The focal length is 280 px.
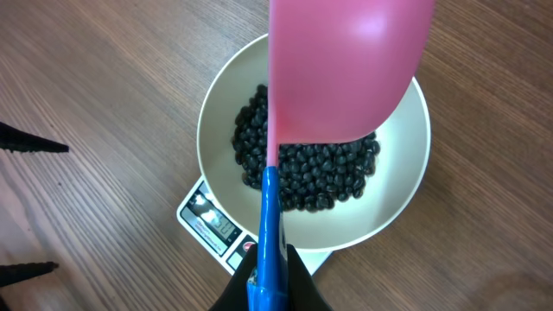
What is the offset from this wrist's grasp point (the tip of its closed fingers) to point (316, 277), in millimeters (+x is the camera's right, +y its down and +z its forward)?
(45, 92, 193)

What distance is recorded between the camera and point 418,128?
19.2 centimetres

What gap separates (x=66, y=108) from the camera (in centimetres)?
38.0

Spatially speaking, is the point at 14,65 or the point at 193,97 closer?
the point at 193,97

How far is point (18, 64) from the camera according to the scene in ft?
1.333

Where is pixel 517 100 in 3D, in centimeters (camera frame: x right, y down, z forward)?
(23.3, -5.2, 26.6)

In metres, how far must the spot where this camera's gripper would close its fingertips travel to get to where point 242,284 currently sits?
0.031

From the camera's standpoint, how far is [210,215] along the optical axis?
0.299m

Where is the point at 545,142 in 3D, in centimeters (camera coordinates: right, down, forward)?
(25.2, -1.1, 25.7)

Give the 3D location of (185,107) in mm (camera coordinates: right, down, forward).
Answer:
(-107, -58, 340)

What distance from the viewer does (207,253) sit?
31.5 cm

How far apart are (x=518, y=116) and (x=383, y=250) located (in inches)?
7.14

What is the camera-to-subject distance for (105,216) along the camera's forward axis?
0.349m

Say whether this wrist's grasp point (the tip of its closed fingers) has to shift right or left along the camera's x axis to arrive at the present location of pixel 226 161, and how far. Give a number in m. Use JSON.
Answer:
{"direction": "left", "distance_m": 0.041}

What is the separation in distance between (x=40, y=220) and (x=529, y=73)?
0.590 meters

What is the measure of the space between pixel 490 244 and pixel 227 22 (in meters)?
0.365

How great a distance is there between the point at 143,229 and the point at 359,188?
25.6 cm

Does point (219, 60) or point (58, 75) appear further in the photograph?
point (58, 75)

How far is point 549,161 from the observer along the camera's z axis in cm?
25.5

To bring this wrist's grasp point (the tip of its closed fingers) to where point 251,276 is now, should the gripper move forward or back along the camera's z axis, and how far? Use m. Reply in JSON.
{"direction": "back", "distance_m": 0.026}

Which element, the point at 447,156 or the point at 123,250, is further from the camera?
the point at 123,250

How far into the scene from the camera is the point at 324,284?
0.936ft

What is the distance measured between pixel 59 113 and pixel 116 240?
0.195 m

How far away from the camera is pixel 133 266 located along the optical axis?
1.094 feet

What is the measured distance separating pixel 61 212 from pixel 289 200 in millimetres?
314

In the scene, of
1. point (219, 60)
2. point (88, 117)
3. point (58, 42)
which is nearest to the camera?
point (219, 60)

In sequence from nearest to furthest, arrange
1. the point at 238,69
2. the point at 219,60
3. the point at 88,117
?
the point at 238,69 < the point at 219,60 < the point at 88,117
